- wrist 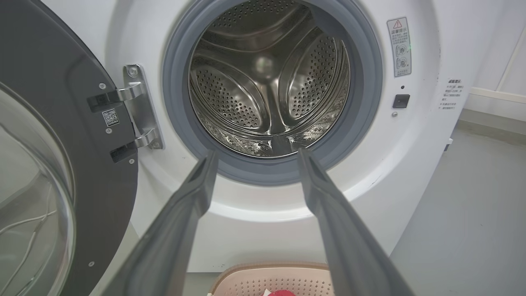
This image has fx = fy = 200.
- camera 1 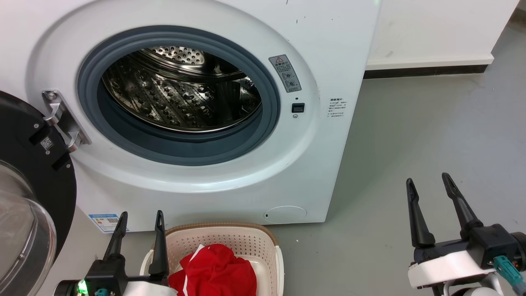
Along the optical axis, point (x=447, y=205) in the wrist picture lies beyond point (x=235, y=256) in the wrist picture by 9 in.
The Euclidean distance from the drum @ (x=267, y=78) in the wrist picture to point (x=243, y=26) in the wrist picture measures 7 in.
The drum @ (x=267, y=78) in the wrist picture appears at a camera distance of 27 in.
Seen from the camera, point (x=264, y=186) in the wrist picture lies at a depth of 17 in.
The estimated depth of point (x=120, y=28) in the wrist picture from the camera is 11 in.
